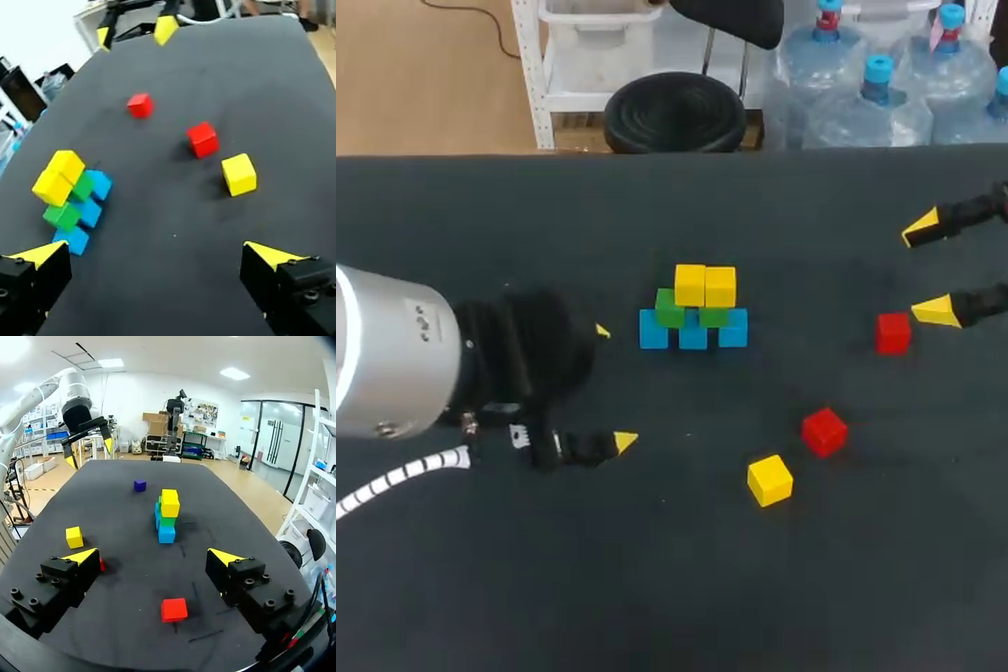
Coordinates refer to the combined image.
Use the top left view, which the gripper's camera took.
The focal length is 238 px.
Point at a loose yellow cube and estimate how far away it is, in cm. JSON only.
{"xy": [240, 173], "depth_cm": 23.9}
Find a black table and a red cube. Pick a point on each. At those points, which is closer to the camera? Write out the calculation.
Black table: at (278, 86), depth ≈ 34.7 cm
Red cube: at (203, 140), depth ≈ 29.1 cm
Comparison: 29.1 < 34.7
Answer: red cube
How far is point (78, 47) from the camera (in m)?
2.636
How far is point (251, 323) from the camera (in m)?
0.165
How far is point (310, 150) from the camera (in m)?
0.255
